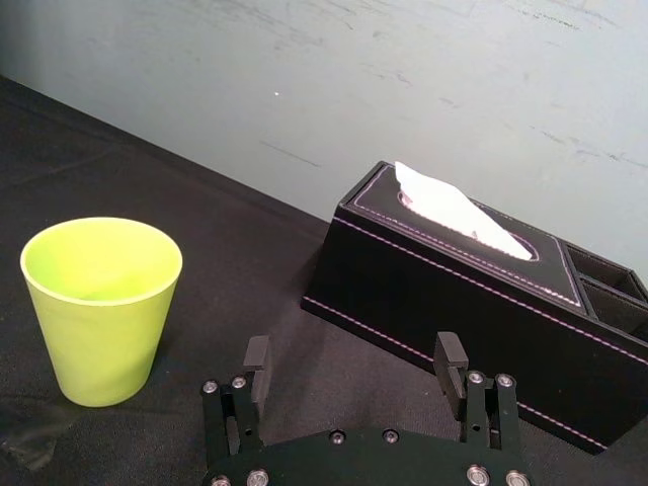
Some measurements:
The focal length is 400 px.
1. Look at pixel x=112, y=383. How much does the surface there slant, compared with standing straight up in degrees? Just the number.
8
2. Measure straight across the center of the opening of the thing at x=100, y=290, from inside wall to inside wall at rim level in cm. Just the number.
6
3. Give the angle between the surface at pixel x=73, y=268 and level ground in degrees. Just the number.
80
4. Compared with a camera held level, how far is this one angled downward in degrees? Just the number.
31
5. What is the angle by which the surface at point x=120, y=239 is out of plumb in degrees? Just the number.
12
